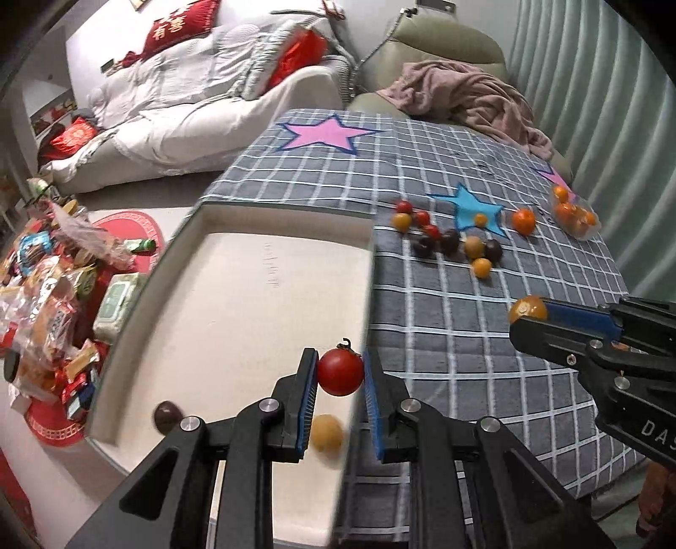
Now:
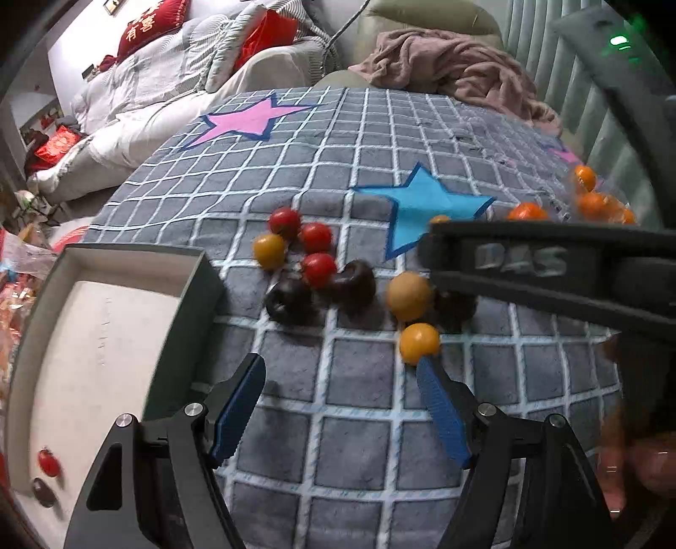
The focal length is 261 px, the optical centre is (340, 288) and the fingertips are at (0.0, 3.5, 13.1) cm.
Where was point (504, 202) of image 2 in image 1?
[510, 208]
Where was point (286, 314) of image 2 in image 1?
[426, 251]
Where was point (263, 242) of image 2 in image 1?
[399, 217]
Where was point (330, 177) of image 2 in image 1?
[413, 186]
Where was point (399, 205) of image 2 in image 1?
[458, 206]
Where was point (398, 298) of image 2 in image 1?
[471, 246]
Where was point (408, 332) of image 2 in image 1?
[477, 262]
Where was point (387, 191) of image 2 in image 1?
[448, 198]
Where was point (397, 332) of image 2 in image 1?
[469, 264]
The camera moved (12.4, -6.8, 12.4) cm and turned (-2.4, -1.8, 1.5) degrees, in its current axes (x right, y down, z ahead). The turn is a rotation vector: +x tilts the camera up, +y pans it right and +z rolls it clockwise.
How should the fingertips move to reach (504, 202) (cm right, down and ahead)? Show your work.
Same point in image 1: (510, 208)
Lens distortion: too large to triangulate
Depth ~ 19.7 cm
Right of the camera ~ 15.1 cm
Down from the camera ~ -8.0 cm
From the fingertips = (right, down, depth) - fingertips = (15.1, -8.0, 19.7) - (0.0, 3.5, 13.1) = (15.1, -11.5, 6.6) cm
Between the fingers? no
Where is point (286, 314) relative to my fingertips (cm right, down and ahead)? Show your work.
Same point in image 1: (426, 251)
Lens distortion: small
Corrected for the turn = (426, 251) rotated by (2.4, 1.8, -1.5) degrees = (435, 237)
Shift in x = 435 - 286 = 149 px
Pixels from centre = 435 - 340 = 95 px
Depth = (focal length * move right - pixels from centre * move ahead) / shift = (261 * 12.4 - 95 * 12.4) / 149 = (3236.4 - 1178) / 149 = 2058.4 / 149 = 13.8 cm
Right of the camera = (x - centre x) * depth / focal length = (286 - 340) * 13.8 / 261 = -2.9 cm
Down from the camera = (y - centre y) * depth / focal length = (314 - 288) * 13.8 / 261 = 1.4 cm
From the fingertips = (right, down, depth) - fingertips = (-2.9, 1.4, 13.8) - (0.0, 3.5, 13.1) = (-2.9, -2.1, 0.7) cm
Between the fingers? maybe
